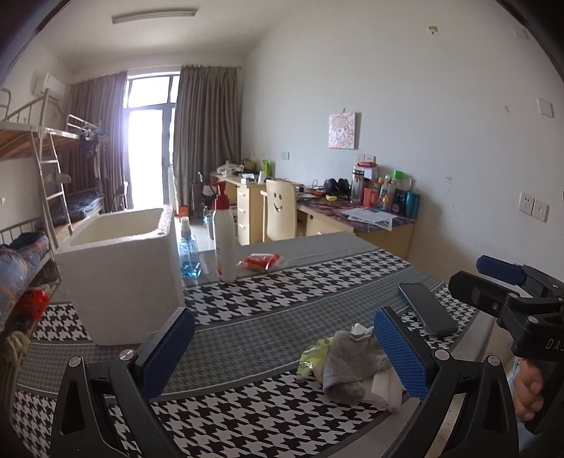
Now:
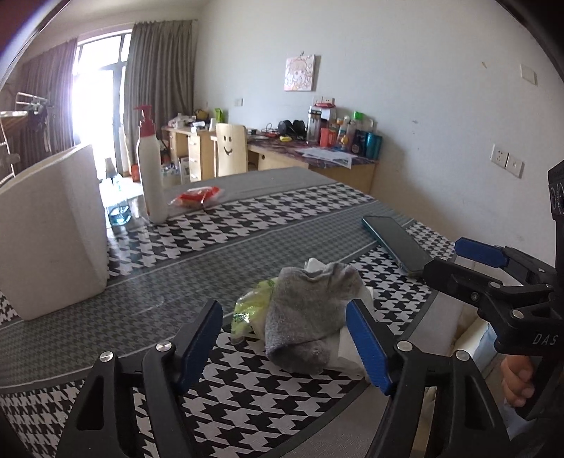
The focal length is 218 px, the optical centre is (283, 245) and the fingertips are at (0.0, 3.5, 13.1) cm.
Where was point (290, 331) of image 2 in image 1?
[341, 374]
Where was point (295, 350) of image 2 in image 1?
[342, 387]
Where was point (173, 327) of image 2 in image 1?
[251, 369]
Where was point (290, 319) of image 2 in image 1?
[341, 366]
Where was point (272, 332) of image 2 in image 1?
[329, 375]
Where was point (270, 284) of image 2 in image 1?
[326, 342]
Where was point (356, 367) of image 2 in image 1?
[383, 401]
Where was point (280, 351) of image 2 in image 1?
[332, 387]
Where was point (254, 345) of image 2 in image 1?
[312, 384]
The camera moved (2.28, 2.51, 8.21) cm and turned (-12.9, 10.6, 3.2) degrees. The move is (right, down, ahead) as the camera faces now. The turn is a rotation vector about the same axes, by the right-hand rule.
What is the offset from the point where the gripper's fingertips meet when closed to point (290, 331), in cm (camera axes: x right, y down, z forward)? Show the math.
In image 1: (341, 374)
Lens distortion: too large to triangulate
Estimated depth: about 14.8 cm
Right of the camera: about 0.5 cm
Down from the camera: about 6.2 cm
From the fingertips = (right, down, depth) - fingertips = (0.5, 6.2, 14.8) - (0.0, 3.5, 13.1) = (0.5, 2.7, 1.7) cm
Between the fingers? no
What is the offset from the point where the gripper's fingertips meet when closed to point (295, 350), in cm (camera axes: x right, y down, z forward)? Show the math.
In image 1: (342, 387)
Lens distortion: too large to triangulate
Estimated depth: about 14.2 cm
Right of the camera: about 0.8 cm
Down from the camera: about 7.5 cm
From the fingertips = (right, down, depth) - fingertips = (0.8, 7.5, 14.2) - (0.0, 3.5, 13.1) = (0.8, 4.0, 1.1) cm
Between the fingers? no
